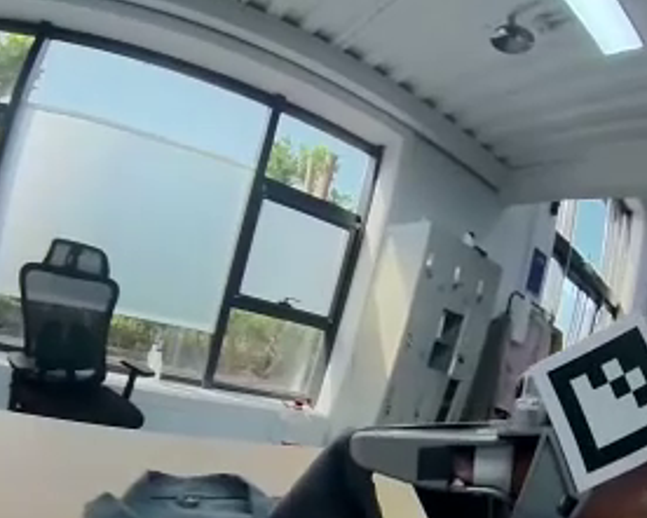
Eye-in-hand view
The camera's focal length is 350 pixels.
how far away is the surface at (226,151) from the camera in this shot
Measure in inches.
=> It's 94.9 in away.
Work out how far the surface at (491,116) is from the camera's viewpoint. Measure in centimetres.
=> Maybe 267.2 cm.
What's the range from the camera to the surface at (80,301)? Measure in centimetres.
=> Roughly 144.3 cm from the viewpoint.
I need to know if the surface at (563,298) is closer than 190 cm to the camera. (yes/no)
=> No.
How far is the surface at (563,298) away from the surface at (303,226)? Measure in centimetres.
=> Somewhere around 397.4 cm.
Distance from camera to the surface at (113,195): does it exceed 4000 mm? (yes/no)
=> No.
